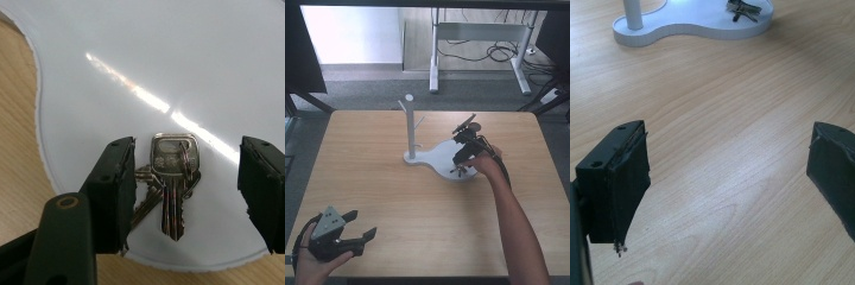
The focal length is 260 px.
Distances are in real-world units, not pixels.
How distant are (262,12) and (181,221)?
0.412ft

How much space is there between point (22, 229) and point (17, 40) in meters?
0.111

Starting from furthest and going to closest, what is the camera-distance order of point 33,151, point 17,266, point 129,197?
point 33,151 → point 129,197 → point 17,266

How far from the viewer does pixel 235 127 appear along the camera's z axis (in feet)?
0.445

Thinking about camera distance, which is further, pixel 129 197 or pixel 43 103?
pixel 43 103

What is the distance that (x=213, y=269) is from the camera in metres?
0.128

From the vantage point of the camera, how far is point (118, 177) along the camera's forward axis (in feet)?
0.253

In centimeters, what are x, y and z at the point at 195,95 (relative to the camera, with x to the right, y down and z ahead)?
(2.9, -2.5, 13.8)

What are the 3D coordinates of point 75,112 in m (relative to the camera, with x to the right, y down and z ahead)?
(-0.035, -0.016, 0.139)

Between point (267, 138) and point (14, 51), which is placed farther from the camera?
point (14, 51)

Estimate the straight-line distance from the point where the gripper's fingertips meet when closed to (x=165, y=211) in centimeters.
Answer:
3.4

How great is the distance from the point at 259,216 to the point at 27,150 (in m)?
0.128

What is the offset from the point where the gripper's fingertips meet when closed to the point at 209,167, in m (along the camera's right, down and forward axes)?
(0.016, 0.005, 0.022)

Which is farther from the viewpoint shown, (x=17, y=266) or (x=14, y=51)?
(x=14, y=51)

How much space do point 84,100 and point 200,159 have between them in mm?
68

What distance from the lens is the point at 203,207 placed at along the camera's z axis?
0.131 m

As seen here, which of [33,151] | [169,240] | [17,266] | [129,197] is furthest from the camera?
[33,151]

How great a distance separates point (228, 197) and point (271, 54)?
8.4 centimetres

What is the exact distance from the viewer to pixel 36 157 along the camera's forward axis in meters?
0.153

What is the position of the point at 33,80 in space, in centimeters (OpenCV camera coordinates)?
(-6.3, -3.7, 15.7)

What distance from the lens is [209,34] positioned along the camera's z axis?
0.464 ft

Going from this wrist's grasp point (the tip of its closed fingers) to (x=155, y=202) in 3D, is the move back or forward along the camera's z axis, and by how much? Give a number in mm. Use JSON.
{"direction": "forward", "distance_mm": 21}

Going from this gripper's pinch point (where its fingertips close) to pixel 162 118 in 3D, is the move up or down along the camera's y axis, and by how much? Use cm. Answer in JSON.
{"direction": "up", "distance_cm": 2.1}

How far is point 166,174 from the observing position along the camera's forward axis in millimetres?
133

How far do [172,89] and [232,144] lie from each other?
4.3cm

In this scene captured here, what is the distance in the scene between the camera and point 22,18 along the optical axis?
0.472ft

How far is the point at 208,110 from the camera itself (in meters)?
0.137
